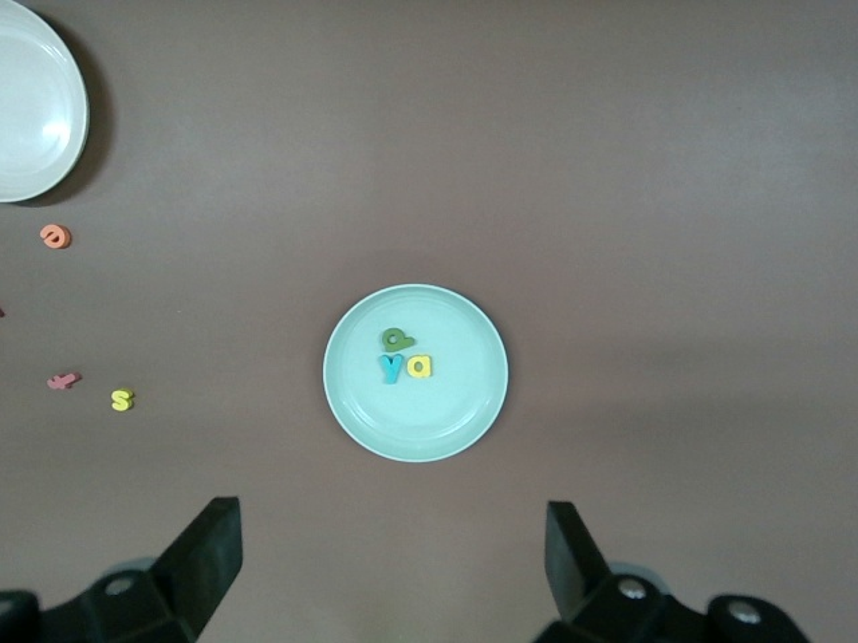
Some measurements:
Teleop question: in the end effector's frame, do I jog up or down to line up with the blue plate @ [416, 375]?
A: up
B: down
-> B
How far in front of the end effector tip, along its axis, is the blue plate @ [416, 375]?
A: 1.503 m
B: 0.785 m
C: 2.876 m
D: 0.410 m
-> D
